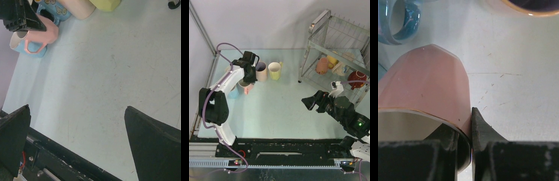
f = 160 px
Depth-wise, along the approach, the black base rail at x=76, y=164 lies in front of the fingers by 3cm.
